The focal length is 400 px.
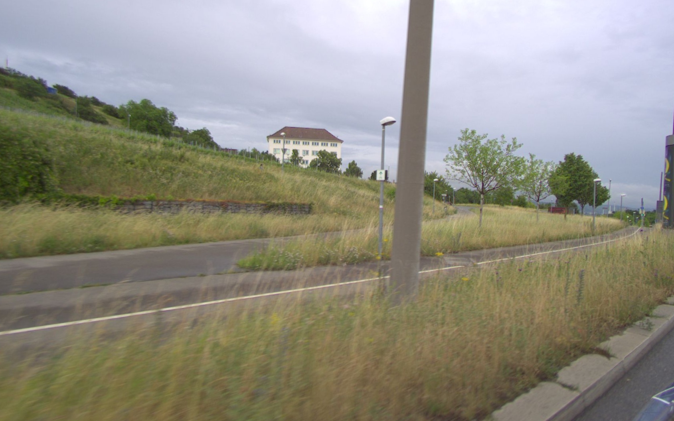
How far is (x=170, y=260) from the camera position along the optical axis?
1001 centimetres

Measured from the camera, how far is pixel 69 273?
7.98m

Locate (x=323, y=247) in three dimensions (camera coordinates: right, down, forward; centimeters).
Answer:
(-36, 96, 1077)

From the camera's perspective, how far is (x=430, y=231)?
16.0m

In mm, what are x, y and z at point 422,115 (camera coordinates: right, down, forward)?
(1117, -1207, 5135)

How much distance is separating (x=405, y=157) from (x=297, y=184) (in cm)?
2099

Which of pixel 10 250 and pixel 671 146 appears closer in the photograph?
pixel 10 250

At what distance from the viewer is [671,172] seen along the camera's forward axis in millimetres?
18194

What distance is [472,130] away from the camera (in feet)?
65.9

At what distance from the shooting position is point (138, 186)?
19386 millimetres

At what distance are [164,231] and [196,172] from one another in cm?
1071

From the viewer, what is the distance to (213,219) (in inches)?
629

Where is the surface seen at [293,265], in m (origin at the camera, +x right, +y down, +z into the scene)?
(-1.04, 1.27, 9.53)

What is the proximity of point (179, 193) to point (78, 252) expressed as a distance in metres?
9.95

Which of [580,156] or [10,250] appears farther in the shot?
[580,156]

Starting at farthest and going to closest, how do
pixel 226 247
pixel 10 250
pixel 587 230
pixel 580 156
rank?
pixel 580 156
pixel 587 230
pixel 226 247
pixel 10 250

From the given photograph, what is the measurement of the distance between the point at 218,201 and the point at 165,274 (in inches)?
493

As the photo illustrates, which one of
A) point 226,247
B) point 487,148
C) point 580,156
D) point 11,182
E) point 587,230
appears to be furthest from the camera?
point 580,156

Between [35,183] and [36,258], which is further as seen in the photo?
[35,183]

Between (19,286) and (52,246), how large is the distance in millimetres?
3691

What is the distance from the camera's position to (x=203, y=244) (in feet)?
43.3

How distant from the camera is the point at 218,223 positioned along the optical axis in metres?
16.5

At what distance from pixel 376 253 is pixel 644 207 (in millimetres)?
76406
